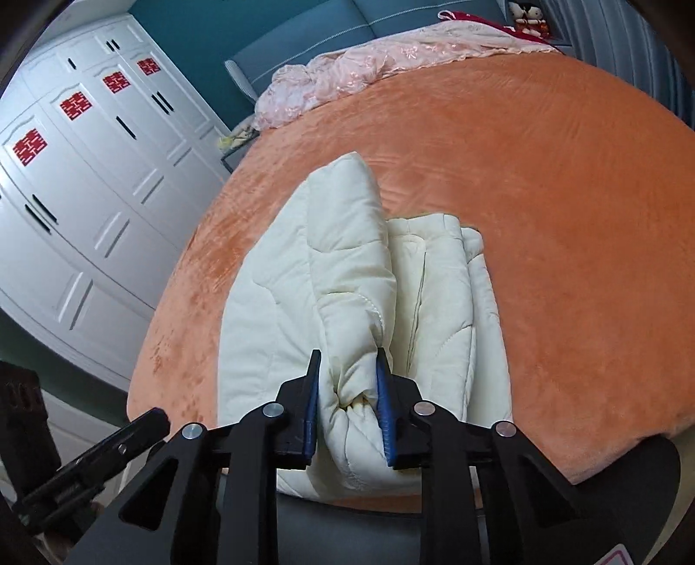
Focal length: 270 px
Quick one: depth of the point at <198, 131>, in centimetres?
155.2 cm.
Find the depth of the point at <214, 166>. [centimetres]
168.4 cm.
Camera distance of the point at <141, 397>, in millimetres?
452 mm.
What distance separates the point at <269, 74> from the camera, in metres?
1.286 m.
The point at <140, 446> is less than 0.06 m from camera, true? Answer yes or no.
No.
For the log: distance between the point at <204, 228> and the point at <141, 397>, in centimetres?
56.9 cm.
